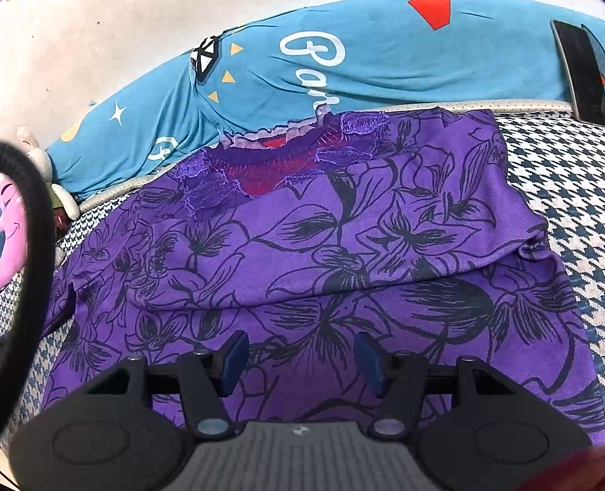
<question>please estimate depth for pixel (431, 129)
Use inches.</question>
<answer>10.7</answer>
<question>please estimate depth for pixel (226, 90)
Use inches.</question>
<answer>15.2</answer>
<question>please estimate depth for pixel (392, 87)
Use inches.</question>
<answer>13.6</answer>
<question>please estimate depth for pixel (490, 229)
Use inches.</question>
<answer>6.7</answer>
<question>please estimate depth for pixel (155, 264)
Use inches.</question>
<answer>10.1</answer>
